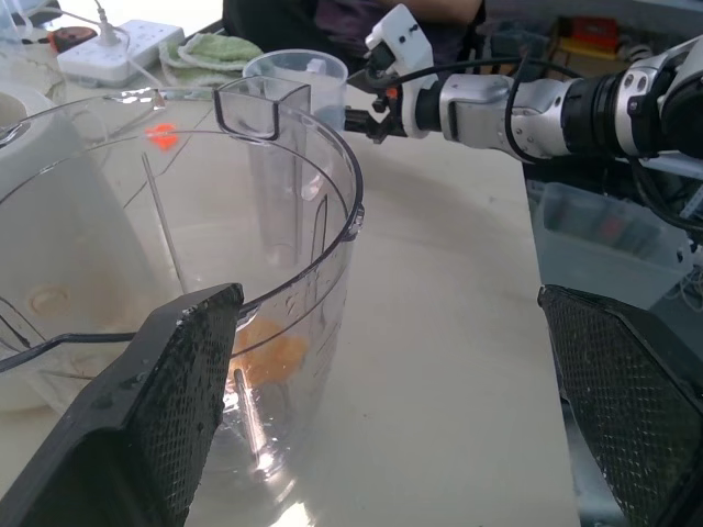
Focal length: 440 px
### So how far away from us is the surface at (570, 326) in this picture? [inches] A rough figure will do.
4 in

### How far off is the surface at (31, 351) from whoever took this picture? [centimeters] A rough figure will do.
10 cm

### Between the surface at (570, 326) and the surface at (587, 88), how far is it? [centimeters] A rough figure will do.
30 cm

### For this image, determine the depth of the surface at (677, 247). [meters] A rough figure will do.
1.09 m

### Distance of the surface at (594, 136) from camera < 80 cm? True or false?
True

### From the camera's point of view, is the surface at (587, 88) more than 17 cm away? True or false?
True

